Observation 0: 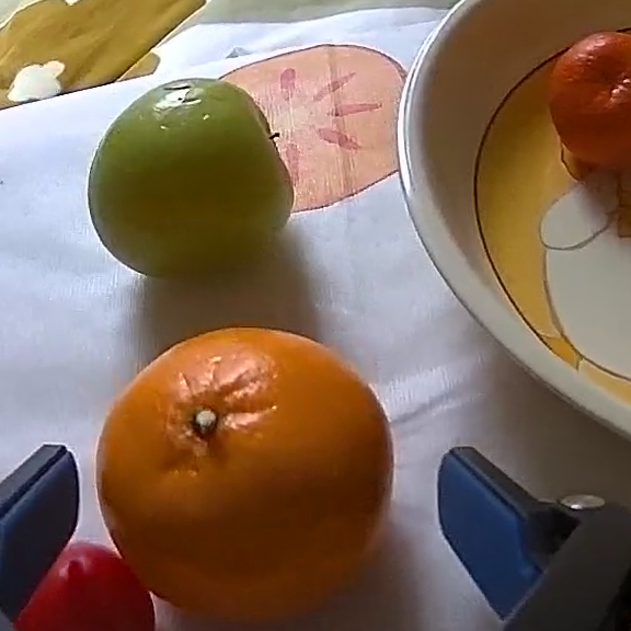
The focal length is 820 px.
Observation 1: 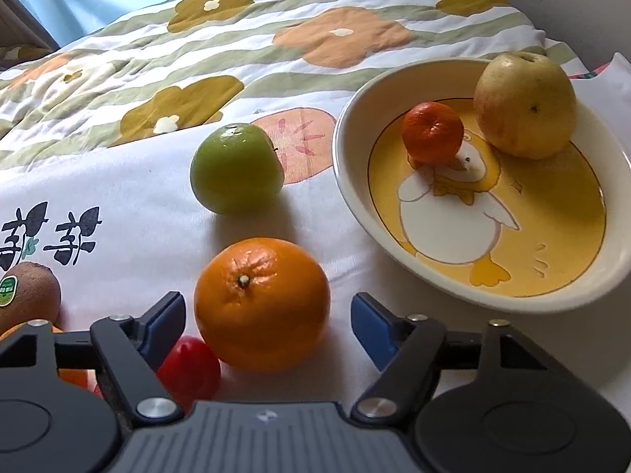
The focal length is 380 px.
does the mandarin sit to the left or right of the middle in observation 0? Right.
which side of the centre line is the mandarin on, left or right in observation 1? Right.
